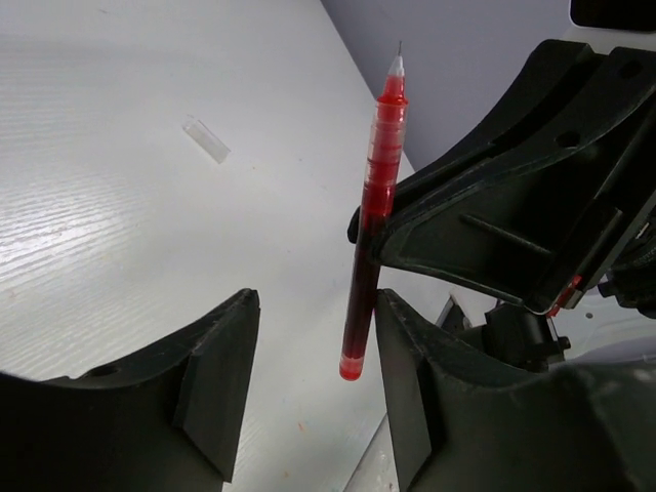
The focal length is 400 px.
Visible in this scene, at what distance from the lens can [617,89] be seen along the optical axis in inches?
5.50

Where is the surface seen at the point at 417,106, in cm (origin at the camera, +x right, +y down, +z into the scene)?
(16.1, -27.1, 74.3)

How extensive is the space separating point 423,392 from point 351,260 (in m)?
0.403

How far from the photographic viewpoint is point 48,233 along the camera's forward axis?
24.4 centimetres

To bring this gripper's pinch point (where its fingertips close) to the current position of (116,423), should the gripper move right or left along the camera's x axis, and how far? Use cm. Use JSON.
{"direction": "left", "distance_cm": 2.3}

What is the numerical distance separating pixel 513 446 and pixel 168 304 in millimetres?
278

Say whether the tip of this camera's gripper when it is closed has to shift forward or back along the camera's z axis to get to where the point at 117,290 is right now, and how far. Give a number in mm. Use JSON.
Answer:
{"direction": "forward", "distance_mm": 113}

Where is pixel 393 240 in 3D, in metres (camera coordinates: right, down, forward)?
(0.020, -0.004, 0.131)

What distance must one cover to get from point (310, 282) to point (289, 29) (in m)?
0.393

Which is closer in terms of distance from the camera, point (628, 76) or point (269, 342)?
point (628, 76)

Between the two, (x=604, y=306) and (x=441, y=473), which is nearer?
(x=441, y=473)

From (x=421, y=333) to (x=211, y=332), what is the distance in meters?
0.051

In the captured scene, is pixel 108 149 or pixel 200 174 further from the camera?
pixel 200 174

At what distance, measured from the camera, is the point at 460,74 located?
0.690 metres

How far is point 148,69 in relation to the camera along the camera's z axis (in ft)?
1.151

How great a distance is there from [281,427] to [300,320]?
9.6 cm

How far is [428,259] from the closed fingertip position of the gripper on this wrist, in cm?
4.3

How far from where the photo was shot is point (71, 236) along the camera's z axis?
0.832 ft

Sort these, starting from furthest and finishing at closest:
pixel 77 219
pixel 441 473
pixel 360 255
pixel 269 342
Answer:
pixel 269 342 > pixel 77 219 > pixel 360 255 > pixel 441 473

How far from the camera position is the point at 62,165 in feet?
0.870

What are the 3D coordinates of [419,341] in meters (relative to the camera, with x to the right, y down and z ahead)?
(0.020, 0.020, 0.091)

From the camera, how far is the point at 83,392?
0.148 feet

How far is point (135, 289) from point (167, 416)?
229 millimetres

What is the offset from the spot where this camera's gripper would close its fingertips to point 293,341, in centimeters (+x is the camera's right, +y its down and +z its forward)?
(-2.8, 6.4, 20.9)

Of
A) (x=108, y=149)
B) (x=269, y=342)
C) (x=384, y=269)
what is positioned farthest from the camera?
(x=384, y=269)

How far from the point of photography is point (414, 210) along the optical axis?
13.4 cm

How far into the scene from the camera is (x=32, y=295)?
22.6cm
